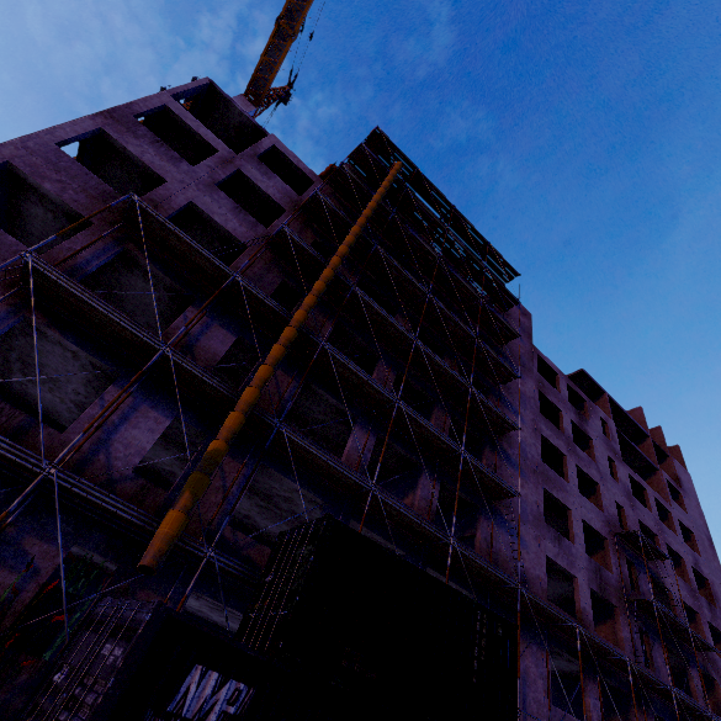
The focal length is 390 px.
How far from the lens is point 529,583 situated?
1897 centimetres

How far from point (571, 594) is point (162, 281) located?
28704 millimetres

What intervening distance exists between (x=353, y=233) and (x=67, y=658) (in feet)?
55.2

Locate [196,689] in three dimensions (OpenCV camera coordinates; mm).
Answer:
(-2345, 4736, 5834)

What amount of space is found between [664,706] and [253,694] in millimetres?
27234

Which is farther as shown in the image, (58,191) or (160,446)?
(160,446)

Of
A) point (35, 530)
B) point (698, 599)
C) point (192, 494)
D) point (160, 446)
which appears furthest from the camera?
point (698, 599)

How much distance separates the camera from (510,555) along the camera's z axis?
19064mm

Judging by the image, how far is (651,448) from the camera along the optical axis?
39303 mm

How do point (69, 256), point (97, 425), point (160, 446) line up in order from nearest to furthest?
1. point (97, 425)
2. point (69, 256)
3. point (160, 446)

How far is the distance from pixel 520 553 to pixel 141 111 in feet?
84.4

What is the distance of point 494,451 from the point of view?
22.0 m

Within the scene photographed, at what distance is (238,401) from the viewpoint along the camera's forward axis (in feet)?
37.2

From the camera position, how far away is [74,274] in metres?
12.6

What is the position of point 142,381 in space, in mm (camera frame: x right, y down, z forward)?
(-6572, 628, 12186)

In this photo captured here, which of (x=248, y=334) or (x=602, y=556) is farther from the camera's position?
(x=602, y=556)

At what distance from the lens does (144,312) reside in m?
17.1

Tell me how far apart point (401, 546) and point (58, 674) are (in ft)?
37.1

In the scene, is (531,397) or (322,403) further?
(531,397)

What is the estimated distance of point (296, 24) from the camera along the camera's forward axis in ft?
122

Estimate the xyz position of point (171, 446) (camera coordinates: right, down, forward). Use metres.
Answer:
(-7.42, 3.41, 15.93)

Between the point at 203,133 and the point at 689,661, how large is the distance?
4160cm

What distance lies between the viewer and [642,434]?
1580 inches
